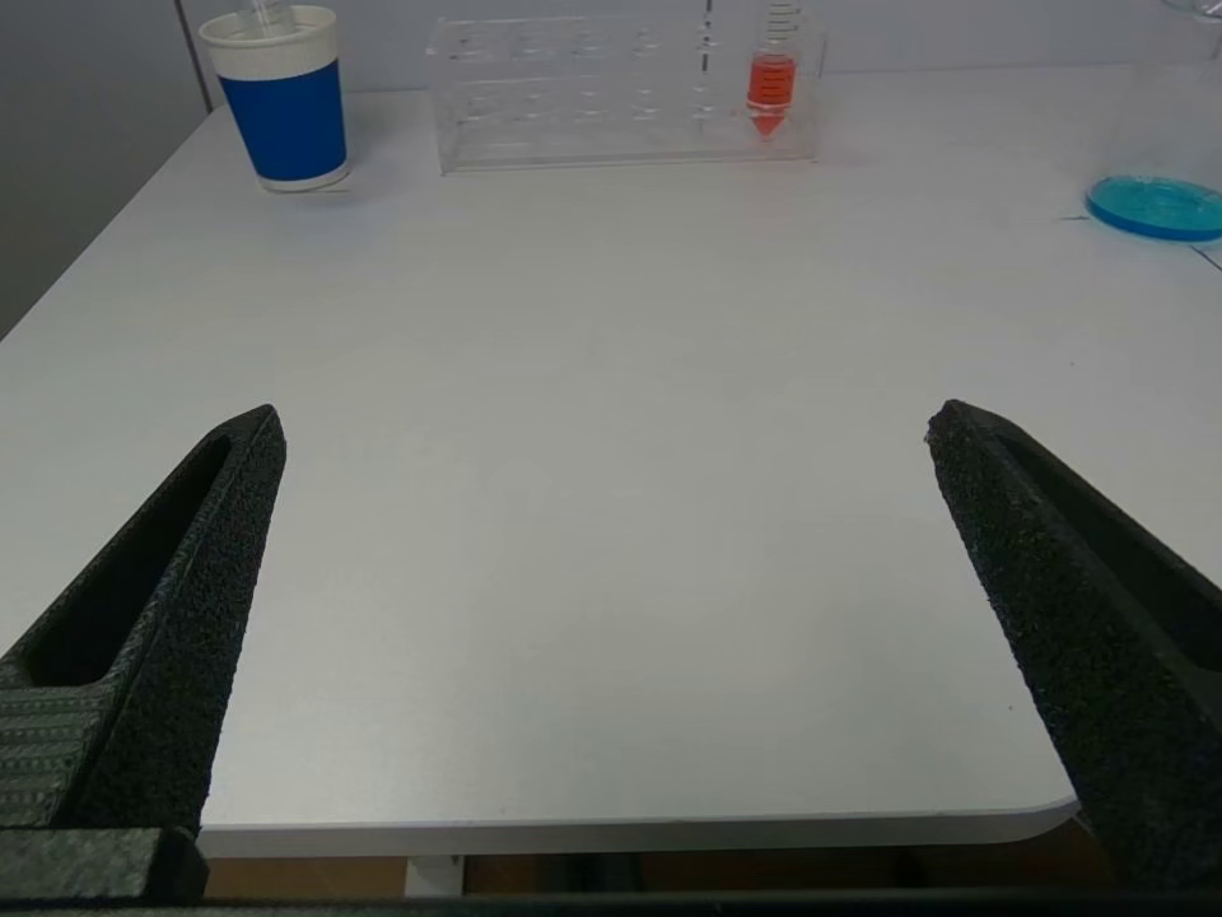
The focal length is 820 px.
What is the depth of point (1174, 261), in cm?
40.9
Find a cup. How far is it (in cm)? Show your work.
Pixel: (274, 59)
Opposite edges: (231, 106), (341, 93)
Apparent size = √((341 − 231)² + (106 − 93)²) = 111 px
Real size ≈ 6.5 cm
Depth = focal length × real size ÷ apparent size = 820 × 6.5 ÷ 111 = 48.0 cm
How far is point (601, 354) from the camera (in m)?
0.373
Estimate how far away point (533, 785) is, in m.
0.225
